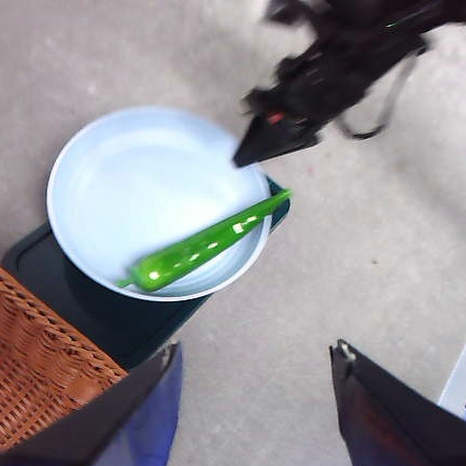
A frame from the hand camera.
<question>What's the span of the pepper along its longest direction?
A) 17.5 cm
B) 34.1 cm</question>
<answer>A) 17.5 cm</answer>
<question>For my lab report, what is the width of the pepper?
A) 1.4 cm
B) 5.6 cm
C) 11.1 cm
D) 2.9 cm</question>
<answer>D) 2.9 cm</answer>
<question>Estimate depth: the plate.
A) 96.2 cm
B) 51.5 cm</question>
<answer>B) 51.5 cm</answer>
